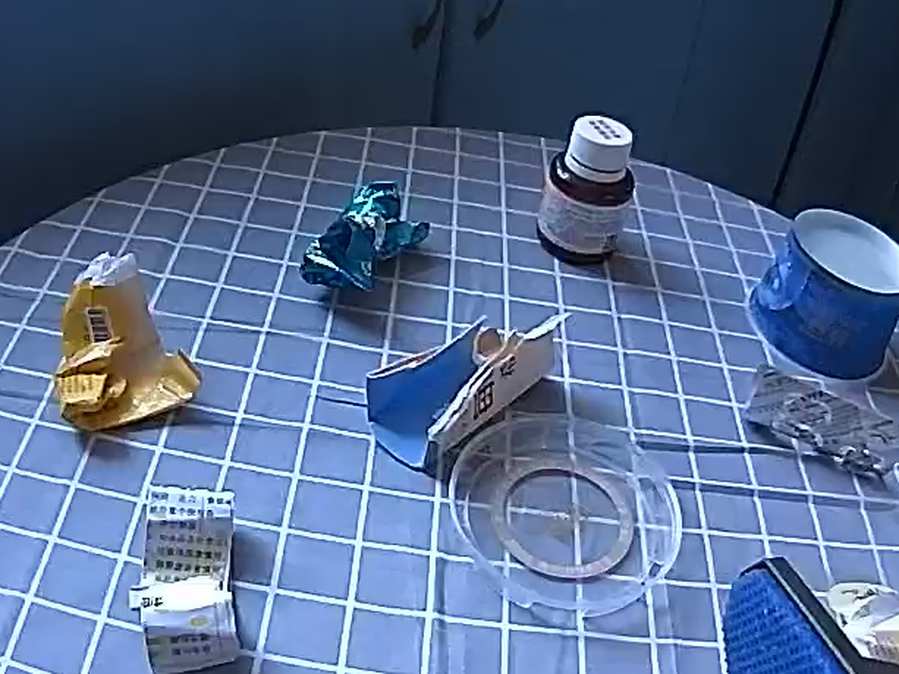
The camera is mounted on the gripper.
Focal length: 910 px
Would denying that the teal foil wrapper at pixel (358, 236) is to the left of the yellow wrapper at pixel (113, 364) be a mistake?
no

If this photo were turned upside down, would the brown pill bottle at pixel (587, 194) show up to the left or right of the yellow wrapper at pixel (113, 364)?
left

